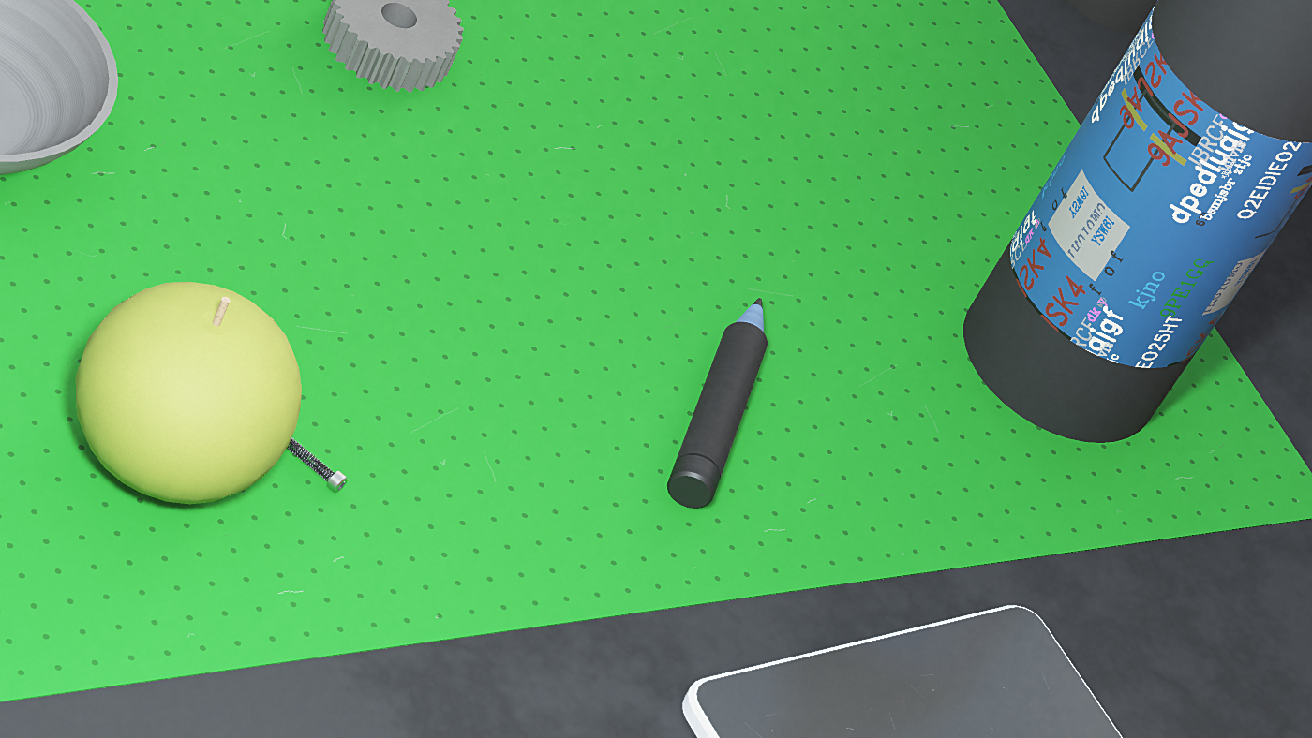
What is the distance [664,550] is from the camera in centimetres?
109.8

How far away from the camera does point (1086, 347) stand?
1.18m

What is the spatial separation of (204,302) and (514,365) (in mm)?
148

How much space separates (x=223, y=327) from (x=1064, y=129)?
0.44 m

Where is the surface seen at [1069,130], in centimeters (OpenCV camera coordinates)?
(16.0, -9.2, 133.2)

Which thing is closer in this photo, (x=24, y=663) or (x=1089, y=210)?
(x=24, y=663)

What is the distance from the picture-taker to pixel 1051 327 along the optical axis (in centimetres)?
118.1

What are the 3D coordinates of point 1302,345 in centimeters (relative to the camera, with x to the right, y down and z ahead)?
(24.3, -0.9, 129.4)

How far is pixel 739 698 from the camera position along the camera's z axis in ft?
3.46

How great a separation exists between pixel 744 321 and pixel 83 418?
254mm

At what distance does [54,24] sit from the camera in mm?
1132

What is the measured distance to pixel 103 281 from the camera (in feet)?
3.57

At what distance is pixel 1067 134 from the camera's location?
133.0 cm

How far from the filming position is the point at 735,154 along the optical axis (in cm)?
124.7

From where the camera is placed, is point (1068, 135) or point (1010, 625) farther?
point (1068, 135)

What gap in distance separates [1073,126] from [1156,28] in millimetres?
214

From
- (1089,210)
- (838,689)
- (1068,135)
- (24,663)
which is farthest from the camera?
(1068,135)

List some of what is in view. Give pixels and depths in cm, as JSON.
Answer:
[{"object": "bolt", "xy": [319, 466], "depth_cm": 106.1}]
